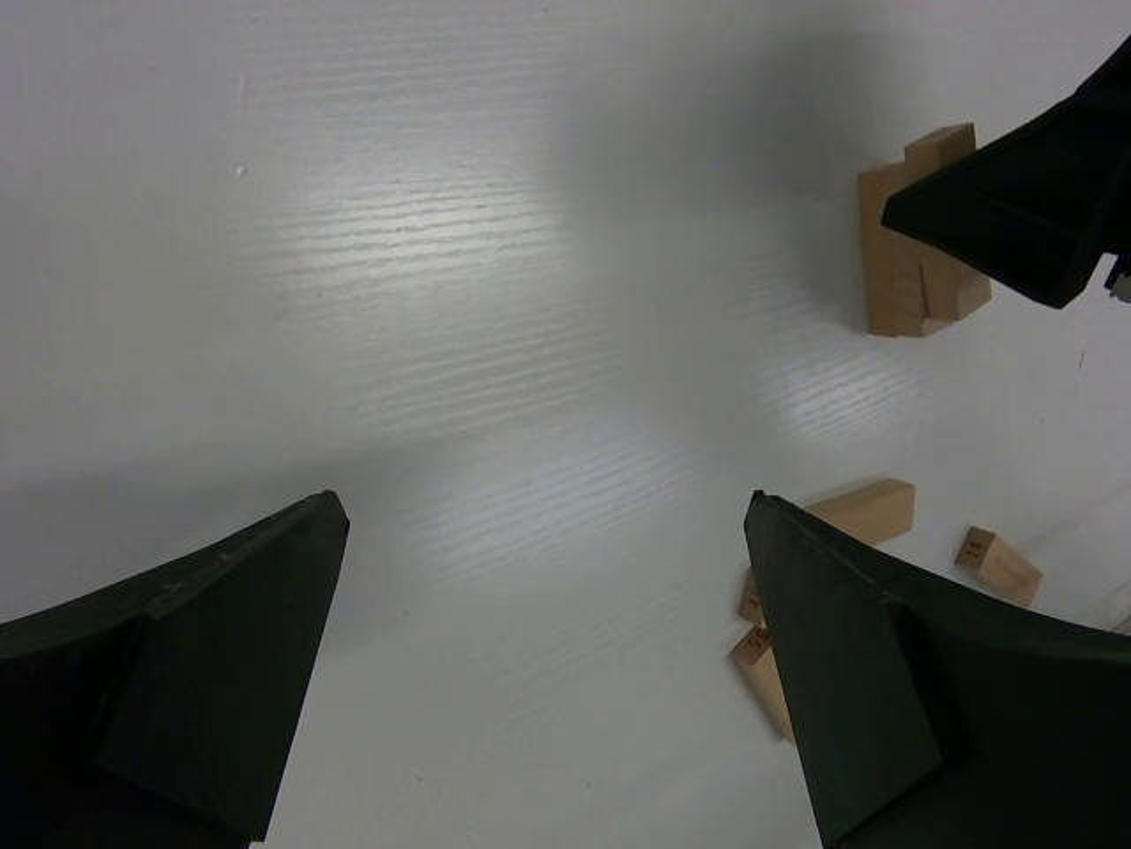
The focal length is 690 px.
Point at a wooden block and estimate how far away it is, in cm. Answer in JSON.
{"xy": [986, 556], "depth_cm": 39.3}
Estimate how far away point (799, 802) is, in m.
0.371
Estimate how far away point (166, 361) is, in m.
0.184
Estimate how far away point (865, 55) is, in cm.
29.0
